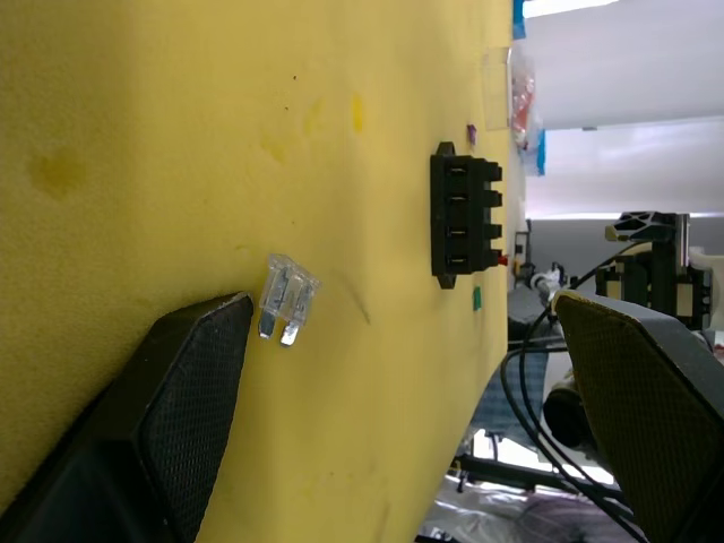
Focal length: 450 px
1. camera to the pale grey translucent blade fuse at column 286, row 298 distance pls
108 mm
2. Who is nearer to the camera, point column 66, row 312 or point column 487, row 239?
point column 66, row 312
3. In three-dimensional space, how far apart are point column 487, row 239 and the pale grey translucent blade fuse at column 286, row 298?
162 mm
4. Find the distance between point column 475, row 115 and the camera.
352 mm
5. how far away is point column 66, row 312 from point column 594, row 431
93 mm
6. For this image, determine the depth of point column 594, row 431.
85 mm
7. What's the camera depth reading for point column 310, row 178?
117 mm
